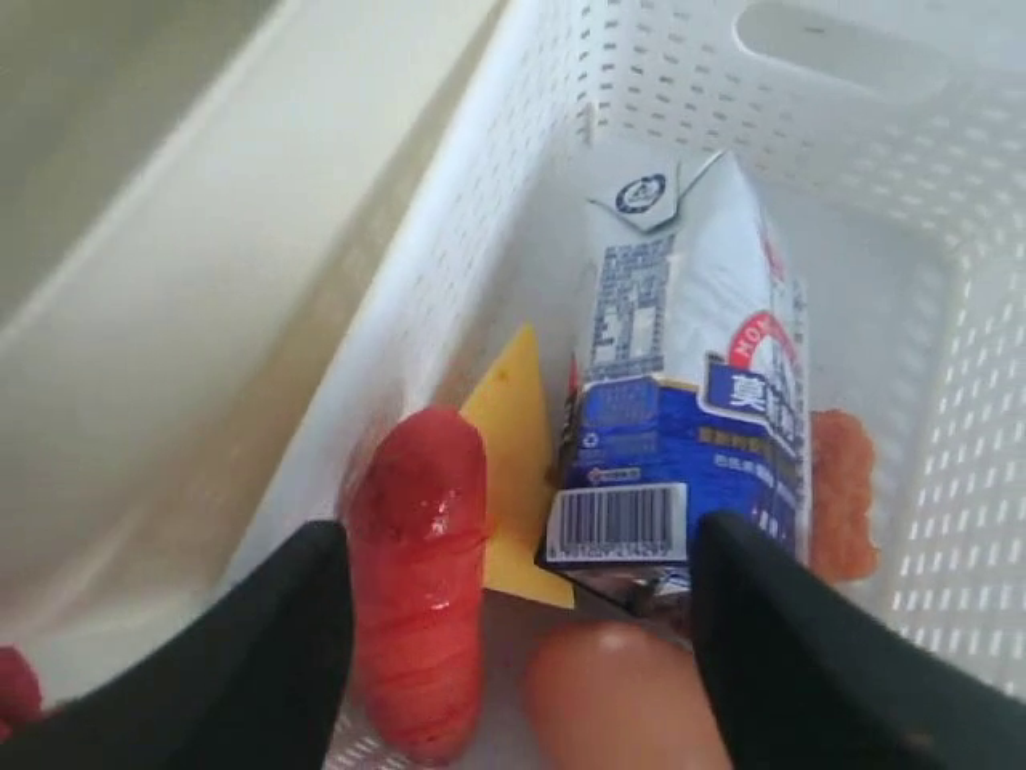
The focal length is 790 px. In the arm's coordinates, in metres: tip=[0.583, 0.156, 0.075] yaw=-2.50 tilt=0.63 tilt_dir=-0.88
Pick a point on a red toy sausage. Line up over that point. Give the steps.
Red toy sausage: at (420, 579)
Going straight down, the gripper lands at: (519, 575)
Gap right in the picture ≈ -0.019 m
Gap up in the picture ≈ -0.001 m
Picture right, in the arm's axes = (cos(yaw), sin(yaw)) = (cos(-2.50), sin(-2.50)) = (-0.801, -0.598)
Picture up, in the arm's axes = (-sin(yaw), cos(yaw)) = (0.598, -0.801)
Move = gap right * picture right + gap up * picture up = -0.019 * (-0.801, -0.598) + (-0.001) * (0.598, -0.801) = (0.015, 0.012) m
Target = tip + move = (0.583, 0.156) + (0.015, 0.012) = (0.598, 0.168) m
Distance to move = sqrt(0.015^2 + 0.012^2) = 0.019 m
Lined up to begin with (within 0.02 m)? 0.019 < 0.02, so yes
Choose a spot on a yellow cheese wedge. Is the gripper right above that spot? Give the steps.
Yellow cheese wedge: at (521, 466)
Going straight down, the gripper lands at: (519, 575)
Gap right in the picture ≈ 0.001 m
Gap up in the picture ≈ 0.026 m
Picture right, in the arm's axes = (cos(yaw), sin(yaw)) = (cos(-2.50), sin(-2.50)) = (-0.801, -0.598)
Picture up, in the arm's axes = (-sin(yaw), cos(yaw)) = (0.598, -0.801)
Move = gap right * picture right + gap up * picture up = 0.001 * (-0.801, -0.598) + 0.026 * (0.598, -0.801) = (0.015, -0.021) m
Target = tip + move = (0.583, 0.156) + (0.015, -0.021) = (0.598, 0.135) m
Distance to move = sqrt(0.015^2 + (-0.021)^2) = 0.026 m
Lined up (within 0.02 m)? 0.026 >= 0.02, so no
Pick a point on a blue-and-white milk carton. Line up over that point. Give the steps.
Blue-and-white milk carton: at (690, 369)
Going straight down, the gripper lands at: (519, 575)
Gap right in the picture ≈ 0.036 m
Gap up in the picture ≈ 0.043 m
Picture right, in the arm's axes = (cos(yaw), sin(yaw)) = (cos(-2.50), sin(-2.50)) = (-0.801, -0.598)
Picture up, in the arm's axes = (-sin(yaw), cos(yaw)) = (0.598, -0.801)
Move = gap right * picture right + gap up * picture up = 0.036 * (-0.801, -0.598) + 0.043 * (0.598, -0.801) = (-0.003, -0.056) m
Target = tip + move = (0.583, 0.156) + (-0.003, -0.056) = (0.580, 0.100) m
Distance to move = sqrt((-0.003)^2 + (-0.056)^2) = 0.056 m
Lined up to begin with (within 0.02 m)? 0.056 >= 0.02, so no
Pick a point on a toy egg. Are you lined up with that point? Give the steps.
Toy egg: at (618, 698)
Going straight down, the gripper lands at: (519, 575)
Gap right in the picture ≈ 0.021 m
Gap up in the picture ≈ -0.025 m
Picture right, in the arm's axes = (cos(yaw), sin(yaw)) = (cos(-2.50), sin(-2.50)) = (-0.801, -0.598)
Picture up, in the arm's axes = (-sin(yaw), cos(yaw)) = (0.598, -0.801)
Move = gap right * picture right + gap up * picture up = 0.021 * (-0.801, -0.598) + (-0.025) * (0.598, -0.801) = (-0.032, 0.007) m
Target = tip + move = (0.583, 0.156) + (-0.032, 0.007) = (0.551, 0.163) m
Distance to move = sqrt((-0.032)^2 + 0.007^2) = 0.033 m
Lined up (within 0.02 m)? 0.033 >= 0.02, so no
